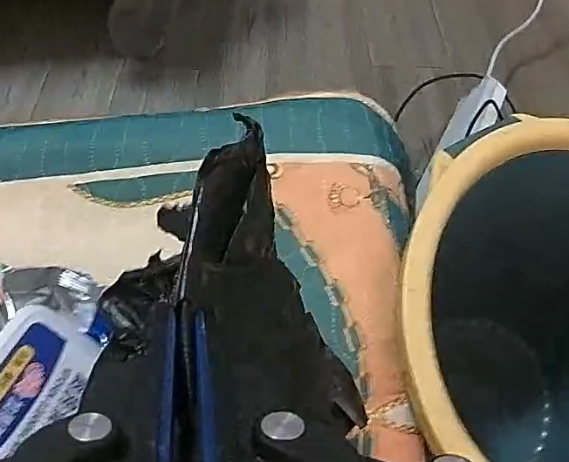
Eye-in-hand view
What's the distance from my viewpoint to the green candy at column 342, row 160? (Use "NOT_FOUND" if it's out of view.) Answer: NOT_FOUND
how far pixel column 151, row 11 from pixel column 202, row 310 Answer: It comes to 0.705 m.
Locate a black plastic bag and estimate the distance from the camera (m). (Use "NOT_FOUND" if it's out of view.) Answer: column 235, row 288, 0.122 m
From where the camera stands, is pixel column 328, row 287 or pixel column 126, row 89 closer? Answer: Pixel column 328, row 287 is nearer.
